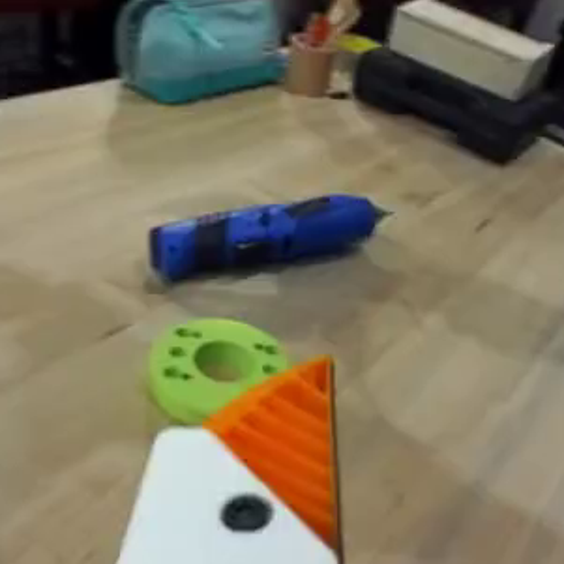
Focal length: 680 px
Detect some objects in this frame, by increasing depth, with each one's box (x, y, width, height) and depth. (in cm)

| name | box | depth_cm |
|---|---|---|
| green ring | [148, 319, 141, 106] | 43.7 |
| blue electric screwdriver | [150, 195, 236, 86] | 52.1 |
| black tool case | [354, 47, 197, 116] | 83.3 |
| brown cup | [283, 34, 52, 63] | 85.2 |
| beige box | [388, 0, 165, 99] | 86.1 |

